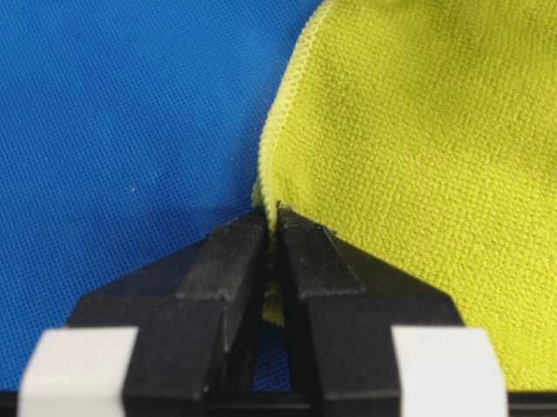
closer: the spot at column 137, row 327 or the spot at column 113, row 16	the spot at column 137, row 327
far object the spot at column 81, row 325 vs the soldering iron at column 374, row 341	soldering iron not found
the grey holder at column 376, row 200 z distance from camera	grey holder not found
pixel of the towel	column 418, row 175
